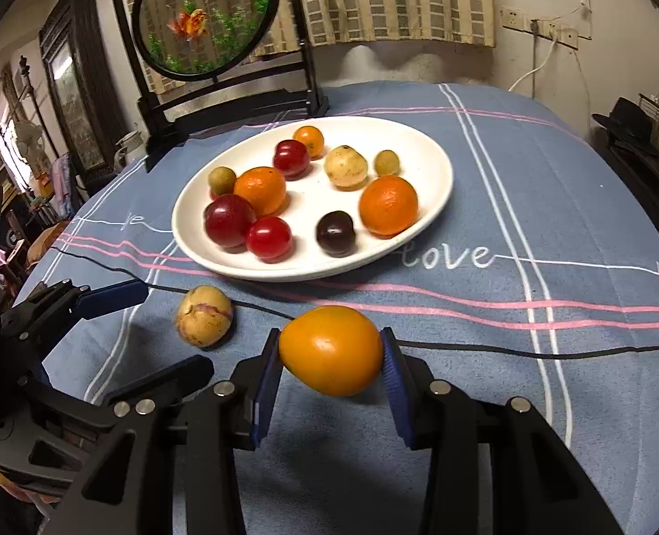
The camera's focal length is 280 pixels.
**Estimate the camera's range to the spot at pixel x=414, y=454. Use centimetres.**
about 10.6 cm

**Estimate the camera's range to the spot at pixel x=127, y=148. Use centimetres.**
about 77.6 cm

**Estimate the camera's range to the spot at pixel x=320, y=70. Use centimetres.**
about 87.9 cm

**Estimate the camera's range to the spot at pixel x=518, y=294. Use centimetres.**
about 14.3 cm

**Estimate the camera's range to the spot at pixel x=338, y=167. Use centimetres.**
about 22.7 cm

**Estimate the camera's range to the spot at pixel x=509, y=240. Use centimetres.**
about 17.2 cm

